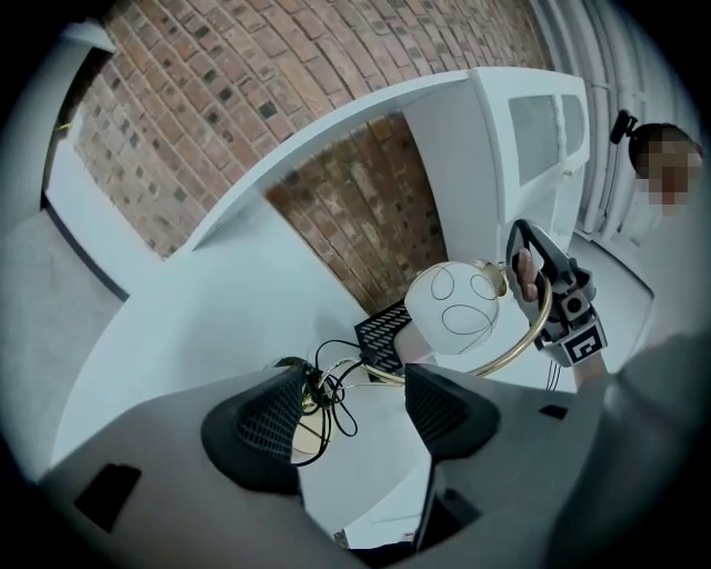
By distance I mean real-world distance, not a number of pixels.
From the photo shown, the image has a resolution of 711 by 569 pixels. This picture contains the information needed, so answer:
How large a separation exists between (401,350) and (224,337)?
0.541m

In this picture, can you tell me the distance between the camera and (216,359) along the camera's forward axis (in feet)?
0.538

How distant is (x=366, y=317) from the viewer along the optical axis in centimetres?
73.3

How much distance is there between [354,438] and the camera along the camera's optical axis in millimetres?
295

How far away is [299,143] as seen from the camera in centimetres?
15.7

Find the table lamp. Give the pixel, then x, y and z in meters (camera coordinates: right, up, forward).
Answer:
[464, 310], at (0.120, -0.030, 0.165)

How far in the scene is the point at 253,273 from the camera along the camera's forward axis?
1.070 ft

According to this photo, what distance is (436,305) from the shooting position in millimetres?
180

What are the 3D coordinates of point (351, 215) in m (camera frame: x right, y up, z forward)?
(-0.014, 0.226, 0.531)

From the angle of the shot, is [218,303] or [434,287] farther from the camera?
[218,303]

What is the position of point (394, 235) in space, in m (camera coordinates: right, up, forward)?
(0.148, 0.184, 0.616)

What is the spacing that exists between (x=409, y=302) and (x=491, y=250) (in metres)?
0.346

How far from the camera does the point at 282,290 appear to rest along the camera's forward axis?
39.8 centimetres

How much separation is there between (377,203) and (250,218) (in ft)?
1.268

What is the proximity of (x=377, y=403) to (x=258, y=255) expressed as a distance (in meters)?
0.583

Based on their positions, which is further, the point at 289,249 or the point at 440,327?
the point at 289,249

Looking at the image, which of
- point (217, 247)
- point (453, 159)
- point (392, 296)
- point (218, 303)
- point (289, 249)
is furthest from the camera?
point (392, 296)

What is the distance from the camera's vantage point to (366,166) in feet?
1.455
